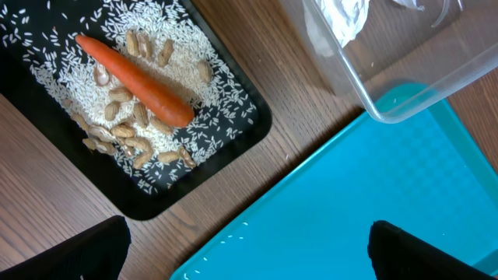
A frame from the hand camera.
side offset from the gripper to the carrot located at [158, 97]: left 8.9 centimeters
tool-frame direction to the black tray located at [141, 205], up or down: down
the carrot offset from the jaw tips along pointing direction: 16.9 centimeters
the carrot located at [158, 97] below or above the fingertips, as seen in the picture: above
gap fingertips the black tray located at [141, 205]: 22.9 centimeters
